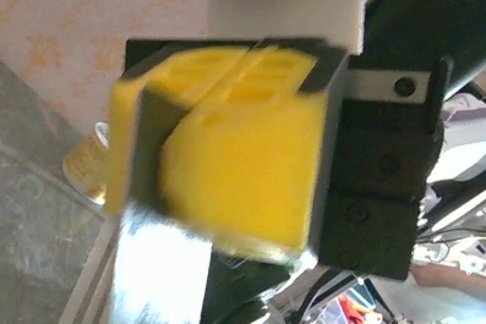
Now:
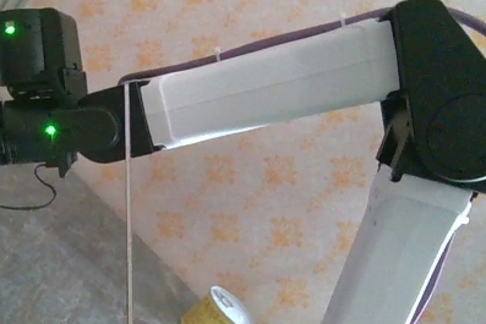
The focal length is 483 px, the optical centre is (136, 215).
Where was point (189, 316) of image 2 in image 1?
[71, 157]
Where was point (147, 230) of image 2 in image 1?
[17, 59]
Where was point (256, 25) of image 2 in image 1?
out of view
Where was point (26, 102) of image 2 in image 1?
moved
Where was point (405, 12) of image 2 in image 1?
moved
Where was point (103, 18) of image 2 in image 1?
out of view
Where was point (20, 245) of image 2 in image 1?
out of view
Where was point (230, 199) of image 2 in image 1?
[114, 19]
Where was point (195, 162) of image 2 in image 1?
out of view
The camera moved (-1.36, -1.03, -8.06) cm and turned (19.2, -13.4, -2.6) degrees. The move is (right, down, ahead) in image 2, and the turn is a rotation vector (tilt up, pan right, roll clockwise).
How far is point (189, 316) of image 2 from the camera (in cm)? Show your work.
Match in image 1: (71, 157)
Lens distortion: small
With the camera's turn undone = (71, 157) rotated by (-19.2, 13.4, 2.6) degrees = (184, 321)
Shift in x = 184 − 189 = -5 px, too small to triangulate
Estimated depth ≈ 63.2 cm
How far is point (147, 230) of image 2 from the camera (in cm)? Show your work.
Match in image 1: (17, 59)
Lens distortion: small
With the camera's turn undone = (17, 59) rotated by (-19.2, 13.4, 2.6) degrees = (139, 226)
Shift in x = 139 − 147 = -8 px, too small to triangulate
Estimated depth ≈ 81.9 cm
